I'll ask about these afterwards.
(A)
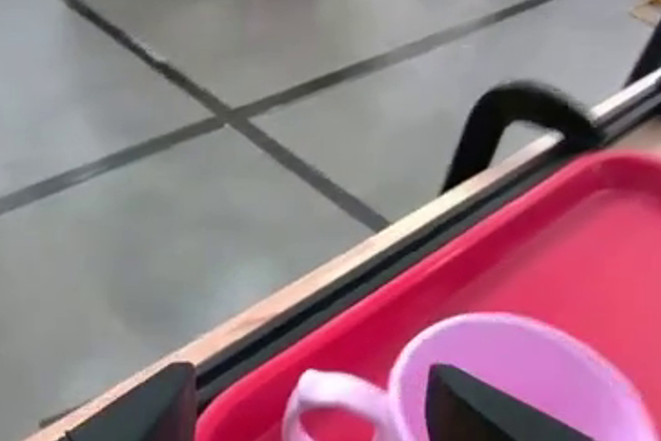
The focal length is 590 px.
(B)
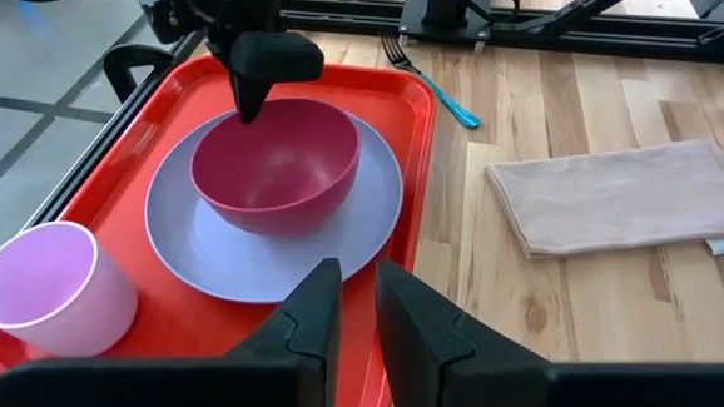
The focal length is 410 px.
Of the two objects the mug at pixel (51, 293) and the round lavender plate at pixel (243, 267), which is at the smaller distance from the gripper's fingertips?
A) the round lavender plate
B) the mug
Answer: A
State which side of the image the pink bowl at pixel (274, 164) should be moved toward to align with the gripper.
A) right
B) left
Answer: A
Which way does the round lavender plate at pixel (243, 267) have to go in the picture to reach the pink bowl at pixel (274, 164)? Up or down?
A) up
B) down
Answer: A
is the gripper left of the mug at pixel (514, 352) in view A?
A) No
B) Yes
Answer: B
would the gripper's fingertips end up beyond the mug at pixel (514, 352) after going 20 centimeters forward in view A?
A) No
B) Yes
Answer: B
